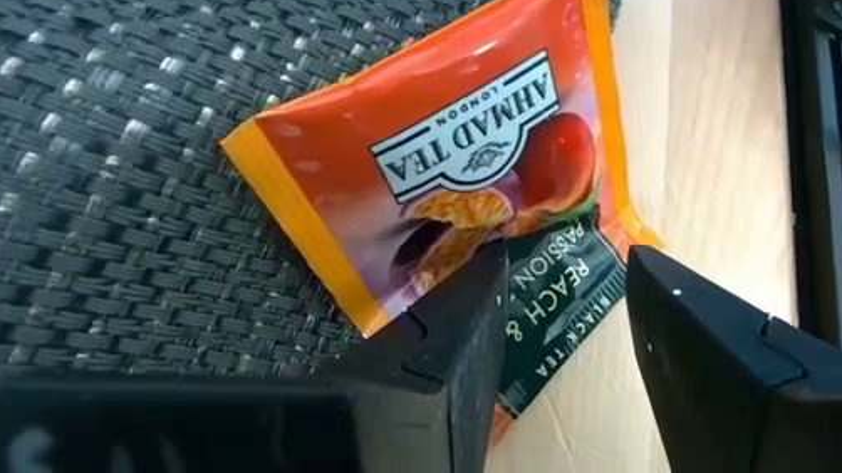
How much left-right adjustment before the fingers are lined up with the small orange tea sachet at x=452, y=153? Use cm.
2 centimetres to the left

